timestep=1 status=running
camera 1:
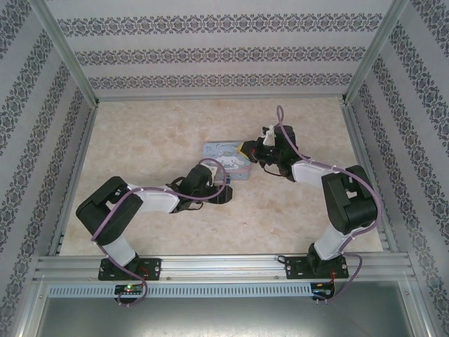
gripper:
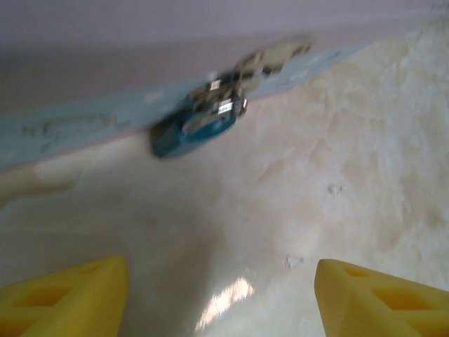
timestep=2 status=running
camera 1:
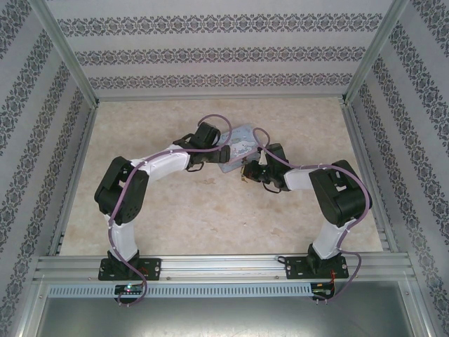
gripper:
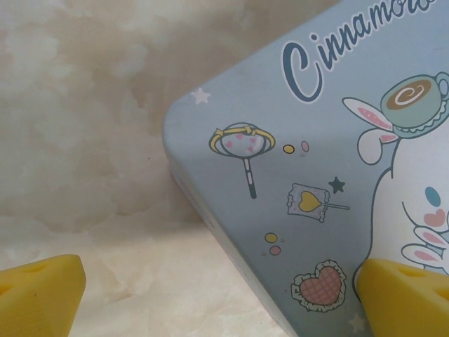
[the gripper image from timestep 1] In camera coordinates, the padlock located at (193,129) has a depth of 86 millimeters.
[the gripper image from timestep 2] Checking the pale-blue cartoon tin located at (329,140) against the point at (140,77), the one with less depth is the pale-blue cartoon tin located at (329,140).
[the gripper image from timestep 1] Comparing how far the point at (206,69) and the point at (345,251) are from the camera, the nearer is the point at (206,69).
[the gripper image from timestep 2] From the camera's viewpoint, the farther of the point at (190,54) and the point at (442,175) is the point at (190,54).
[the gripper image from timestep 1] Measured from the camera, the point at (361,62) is 197 millimeters away.
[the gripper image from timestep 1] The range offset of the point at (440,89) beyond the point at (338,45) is 179 millimeters.
